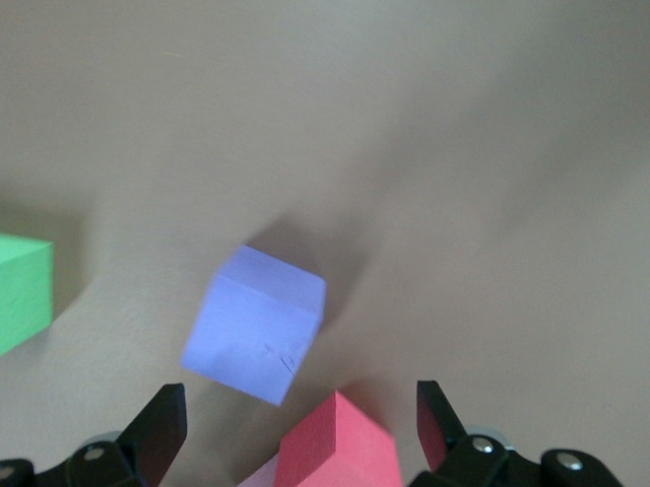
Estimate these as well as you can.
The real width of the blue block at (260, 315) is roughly 6.1 cm.
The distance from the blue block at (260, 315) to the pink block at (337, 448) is 9.5 cm.
